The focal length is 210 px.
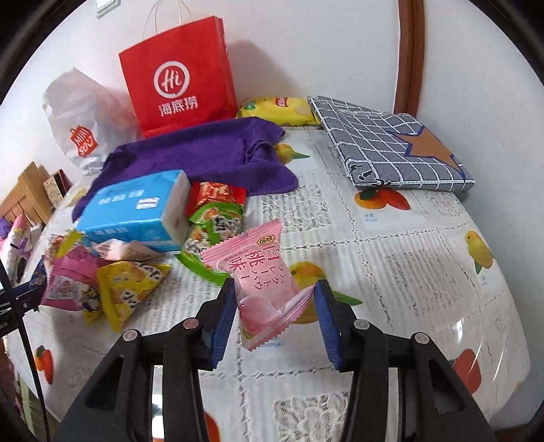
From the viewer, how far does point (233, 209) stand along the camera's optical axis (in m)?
0.209

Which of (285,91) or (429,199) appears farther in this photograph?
(285,91)

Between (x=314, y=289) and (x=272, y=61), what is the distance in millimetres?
536

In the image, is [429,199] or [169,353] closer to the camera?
[169,353]

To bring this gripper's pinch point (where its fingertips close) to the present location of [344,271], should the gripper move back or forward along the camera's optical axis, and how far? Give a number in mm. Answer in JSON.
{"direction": "forward", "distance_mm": 60}

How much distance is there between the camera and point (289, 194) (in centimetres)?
26.6

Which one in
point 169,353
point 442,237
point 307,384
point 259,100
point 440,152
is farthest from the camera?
point 259,100

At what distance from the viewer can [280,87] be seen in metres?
0.447

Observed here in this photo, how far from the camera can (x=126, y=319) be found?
15.5 cm

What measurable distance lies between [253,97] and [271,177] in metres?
0.345

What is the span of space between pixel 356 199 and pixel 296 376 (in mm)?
211

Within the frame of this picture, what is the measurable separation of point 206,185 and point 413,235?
0.256m

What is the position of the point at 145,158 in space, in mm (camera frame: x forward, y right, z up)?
(384, -297, 165)

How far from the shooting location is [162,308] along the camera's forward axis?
170 millimetres

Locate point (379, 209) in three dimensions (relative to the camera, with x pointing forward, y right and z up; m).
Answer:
(0.238, 0.128, 0.027)

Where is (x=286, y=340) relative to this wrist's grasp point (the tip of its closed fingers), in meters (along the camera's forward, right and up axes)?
(0.020, 0.007, -0.049)

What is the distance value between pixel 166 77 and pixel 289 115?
0.282 m

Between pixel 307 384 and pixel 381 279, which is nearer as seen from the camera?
pixel 307 384

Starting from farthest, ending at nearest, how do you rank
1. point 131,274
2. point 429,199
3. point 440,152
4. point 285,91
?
point 285,91
point 440,152
point 429,199
point 131,274

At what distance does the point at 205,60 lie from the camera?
0.282 m

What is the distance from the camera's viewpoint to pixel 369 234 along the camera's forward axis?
215mm

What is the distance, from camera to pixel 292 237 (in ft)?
0.724

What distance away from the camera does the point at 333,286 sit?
0.180 m

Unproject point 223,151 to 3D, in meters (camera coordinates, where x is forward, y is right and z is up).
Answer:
(0.349, -0.095, 0.145)

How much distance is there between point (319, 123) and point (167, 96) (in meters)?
0.339

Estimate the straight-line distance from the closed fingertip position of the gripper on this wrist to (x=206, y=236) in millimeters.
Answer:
87

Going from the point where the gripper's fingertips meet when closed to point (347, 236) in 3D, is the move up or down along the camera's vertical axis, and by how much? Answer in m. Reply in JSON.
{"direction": "up", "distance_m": 0.031}
